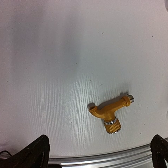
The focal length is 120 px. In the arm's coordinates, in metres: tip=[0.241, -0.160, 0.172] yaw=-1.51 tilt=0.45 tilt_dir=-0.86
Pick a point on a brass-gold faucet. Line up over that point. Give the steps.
Brass-gold faucet: pixel (109, 112)
Where the gripper would land: (72, 92)
Error right in the image: about 0.078 m
Error up in the image: about -0.048 m
Image right, in the arm's axes = (cos(yaw), sin(yaw)) = (cos(-1.51), sin(-1.51)) = (0.061, -0.998)
Image up, in the arm's axes = (-sin(yaw), cos(yaw)) = (0.998, 0.061)
Move = error right * image right + error up * image up = 0.078 * (0.061, -0.998) + (-0.048) * (0.998, 0.061) = (-0.043, -0.081) m
Goal = tip + move = (0.241, -0.160) + (-0.043, -0.081) = (0.198, -0.241) m
Distance to move = sqrt((-0.043)^2 + (-0.081)^2) = 0.092 m
Lined up to begin with (within 0.02 m)? 0.092 >= 0.02, so no
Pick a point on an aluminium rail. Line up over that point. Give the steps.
Aluminium rail: pixel (107, 159)
Where the gripper would land: (72, 92)
Error right in the image: about 0.086 m
Error up in the image: about -0.228 m
Image right, in the arm's axes = (cos(yaw), sin(yaw)) = (cos(-1.51), sin(-1.51)) = (0.061, -0.998)
Image up, in the arm's axes = (-sin(yaw), cos(yaw)) = (0.998, 0.061)
Move = error right * image right + error up * image up = 0.086 * (0.061, -0.998) + (-0.228) * (0.998, 0.061) = (-0.222, -0.100) m
Goal = tip + move = (0.241, -0.160) + (-0.222, -0.100) = (0.019, -0.260) m
Distance to move = sqrt((-0.222)^2 + (-0.100)^2) = 0.243 m
Lined up to begin with (within 0.02 m)? 0.243 >= 0.02, so no
